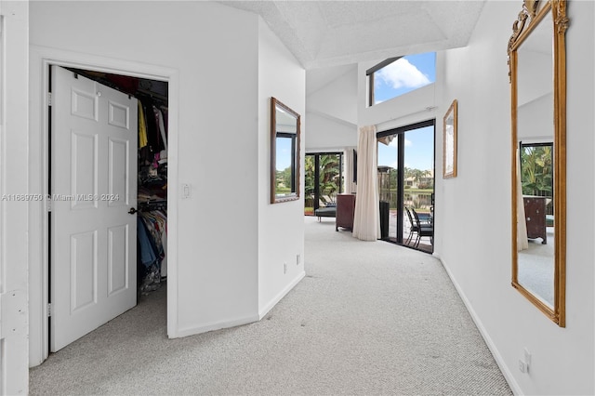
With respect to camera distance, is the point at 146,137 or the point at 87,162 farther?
the point at 146,137

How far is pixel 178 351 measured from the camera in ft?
6.81

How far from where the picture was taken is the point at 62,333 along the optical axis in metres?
2.10

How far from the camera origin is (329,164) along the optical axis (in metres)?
9.73

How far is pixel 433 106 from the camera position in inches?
182

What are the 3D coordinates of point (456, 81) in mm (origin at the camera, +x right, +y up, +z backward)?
(1789, 1317, -3520)

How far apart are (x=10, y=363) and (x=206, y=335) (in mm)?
1555

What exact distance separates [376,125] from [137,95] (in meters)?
4.49

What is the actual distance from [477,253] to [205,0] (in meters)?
2.87

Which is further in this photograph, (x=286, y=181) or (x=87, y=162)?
(x=286, y=181)

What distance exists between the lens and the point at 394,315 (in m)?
2.66

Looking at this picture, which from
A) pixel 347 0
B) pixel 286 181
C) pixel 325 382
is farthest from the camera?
pixel 286 181

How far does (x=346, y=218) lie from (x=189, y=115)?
538 centimetres

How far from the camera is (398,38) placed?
299 centimetres

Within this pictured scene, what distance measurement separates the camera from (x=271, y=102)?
277cm

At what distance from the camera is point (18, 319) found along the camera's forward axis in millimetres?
885

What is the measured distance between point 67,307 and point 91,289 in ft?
0.67

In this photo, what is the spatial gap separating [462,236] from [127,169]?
10.5 ft

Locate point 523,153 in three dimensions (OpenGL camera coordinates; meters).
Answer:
(1.11, 0.22, -1.53)

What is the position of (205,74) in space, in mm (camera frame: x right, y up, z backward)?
(-681, 917, -2320)

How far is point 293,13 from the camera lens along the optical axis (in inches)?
103

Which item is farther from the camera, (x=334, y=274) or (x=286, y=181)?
(x=334, y=274)

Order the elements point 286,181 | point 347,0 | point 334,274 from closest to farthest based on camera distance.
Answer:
point 347,0 < point 286,181 < point 334,274
